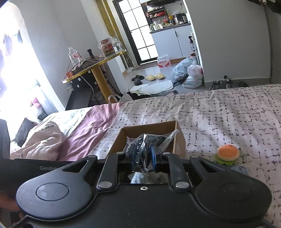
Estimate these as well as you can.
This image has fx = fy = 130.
**which is deeper the burger-shaped toy seen at [228, 153] or the spot at pixel [152, 120]**
the spot at pixel [152, 120]

**Estimate how far from the lens the spot at pixel [162, 108] is.**
53.1 cm

**What is the distance between the camera and the spot at pixel [149, 76]?**
212.2 cm

